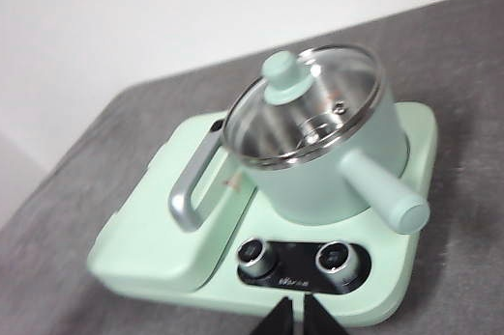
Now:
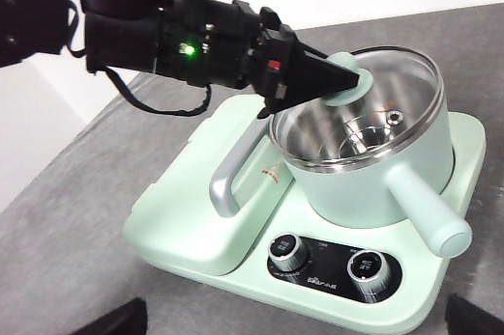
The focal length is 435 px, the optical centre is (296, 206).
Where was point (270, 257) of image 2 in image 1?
[239, 265]
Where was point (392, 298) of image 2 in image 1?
[364, 285]
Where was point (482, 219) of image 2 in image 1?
[445, 200]
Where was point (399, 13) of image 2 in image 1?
[343, 25]
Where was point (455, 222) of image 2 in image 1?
[411, 195]
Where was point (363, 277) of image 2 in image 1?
[332, 268]
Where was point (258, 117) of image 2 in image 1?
[212, 129]
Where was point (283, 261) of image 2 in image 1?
[252, 266]
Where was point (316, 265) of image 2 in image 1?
[286, 266]
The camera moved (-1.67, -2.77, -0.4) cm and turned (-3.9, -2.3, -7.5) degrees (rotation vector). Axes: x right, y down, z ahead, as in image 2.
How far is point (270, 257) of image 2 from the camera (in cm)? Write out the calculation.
In image 1: (239, 265)
Lens distortion: small
Without the rotation = (239, 265) rotated by (3.9, 2.3, 7.5) degrees = (252, 228)
Parallax in y = 228 - 257 = -29 px
Pixels from centre = 228 - 206 = 22 px
Depth = (focal length · move down - pixels from centre · move ahead) / parallax = (435 · (-2.77) - 22 · (-0.4)) / (-29) = (-1204.95 - (-8.8)) / (-29) = -1196.15 / (-29) = 41.2 cm
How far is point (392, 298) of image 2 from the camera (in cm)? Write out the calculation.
In image 1: (364, 285)
Lens distortion: small
Without the rotation = (364, 285) rotated by (3.9, 2.3, 7.5) degrees = (372, 265)
Parallax in y = 265 - 298 = -33 px
Pixels from centre = 265 - 206 = 59 px
Depth = (focal length · move down - pixels from centre · move ahead) / parallax = (435 · (-2.77) - 59 · (-0.4)) / (-33) = (-1204.95 - (-23.6)) / (-33) = -1181.35 / (-33) = 35.8 cm
